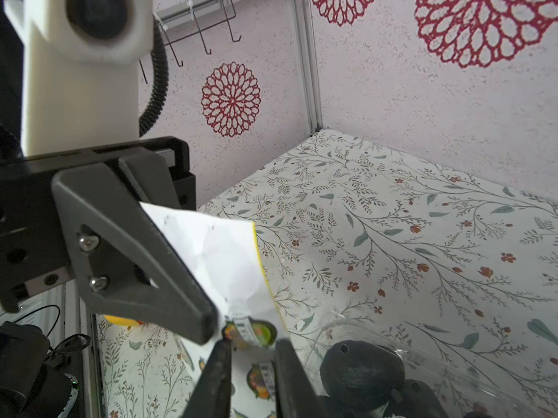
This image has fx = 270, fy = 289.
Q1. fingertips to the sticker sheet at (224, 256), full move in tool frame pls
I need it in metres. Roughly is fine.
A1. Shift 0.01 m left, 0.04 m up and 0.00 m forward.

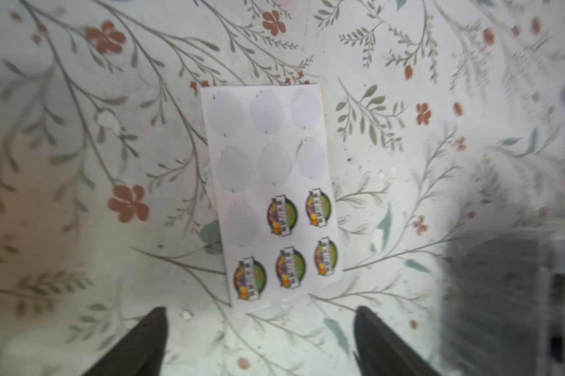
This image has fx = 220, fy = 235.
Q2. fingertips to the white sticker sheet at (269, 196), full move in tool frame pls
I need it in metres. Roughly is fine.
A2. Shift 0.00 m right, 0.03 m up and 0.05 m forward.

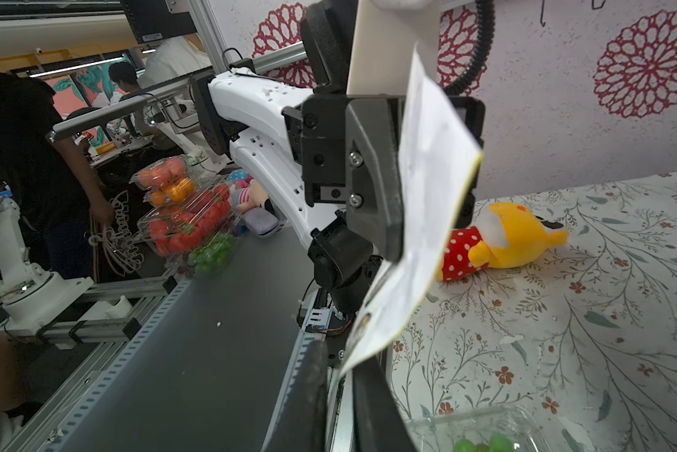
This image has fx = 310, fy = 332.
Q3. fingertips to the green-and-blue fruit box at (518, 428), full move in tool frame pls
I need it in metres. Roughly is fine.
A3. Shift 0.18 m right, 0.25 m down and 0.11 m forward.

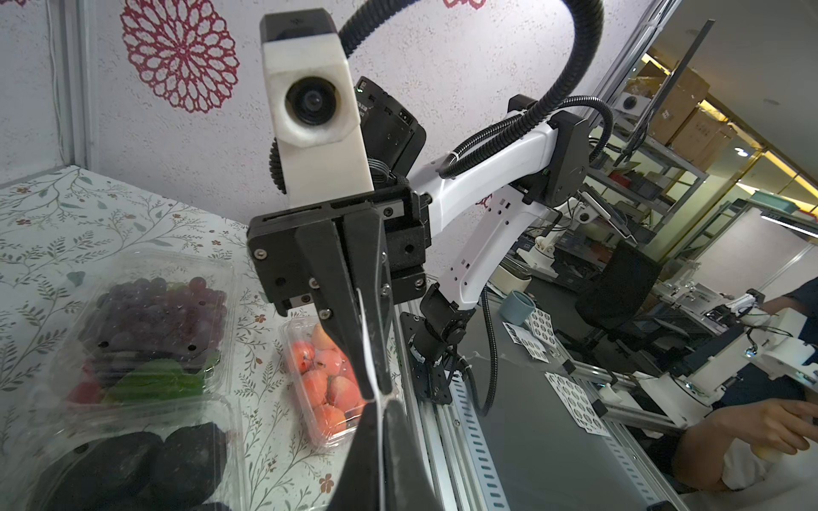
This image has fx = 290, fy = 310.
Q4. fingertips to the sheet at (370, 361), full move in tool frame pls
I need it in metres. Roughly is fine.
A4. Shift 0.01 m left, 0.00 m up and 0.02 m forward.

